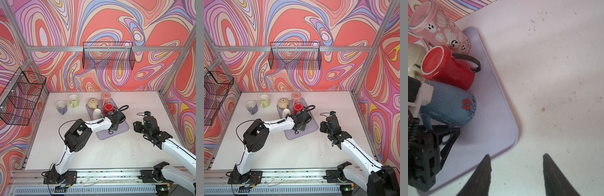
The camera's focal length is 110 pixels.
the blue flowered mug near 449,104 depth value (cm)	21
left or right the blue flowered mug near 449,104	left
